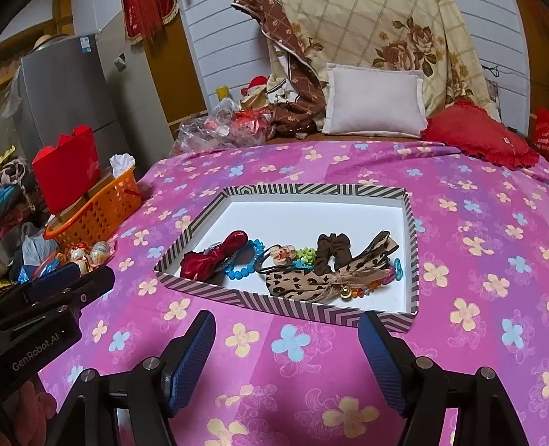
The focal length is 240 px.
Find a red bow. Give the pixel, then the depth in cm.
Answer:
[213, 259], 29.6 cm

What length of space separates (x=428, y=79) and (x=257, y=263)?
3.387ft

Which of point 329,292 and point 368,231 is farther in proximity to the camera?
point 368,231

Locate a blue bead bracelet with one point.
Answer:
(244, 268)

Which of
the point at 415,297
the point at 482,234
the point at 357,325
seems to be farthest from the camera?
the point at 482,234

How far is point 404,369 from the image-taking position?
63 mm

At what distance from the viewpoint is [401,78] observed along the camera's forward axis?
0.759 meters

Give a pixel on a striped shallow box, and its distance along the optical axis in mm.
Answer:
[281,305], 224 mm

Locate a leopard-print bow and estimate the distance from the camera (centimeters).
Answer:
(320, 278), 23.7 centimeters

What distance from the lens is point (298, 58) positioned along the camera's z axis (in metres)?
0.779

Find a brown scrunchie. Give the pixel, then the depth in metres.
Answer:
(331, 249), 0.271 metres

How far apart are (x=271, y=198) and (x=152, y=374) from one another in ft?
1.263

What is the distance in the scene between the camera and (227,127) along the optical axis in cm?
97.0

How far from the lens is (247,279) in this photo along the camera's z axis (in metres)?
0.296

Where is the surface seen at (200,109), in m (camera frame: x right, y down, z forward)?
(-0.432, -0.677, 1.252)

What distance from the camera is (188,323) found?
26.0 cm

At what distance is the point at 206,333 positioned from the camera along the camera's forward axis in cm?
9.8

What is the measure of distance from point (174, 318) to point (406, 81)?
3.582 feet

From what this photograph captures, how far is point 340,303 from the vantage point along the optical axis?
23.7 centimetres

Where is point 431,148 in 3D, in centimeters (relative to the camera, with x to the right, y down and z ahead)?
(38.3, -19.9, 48.2)

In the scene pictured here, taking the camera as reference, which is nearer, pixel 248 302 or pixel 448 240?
pixel 248 302

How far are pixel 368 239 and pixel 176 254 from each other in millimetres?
280
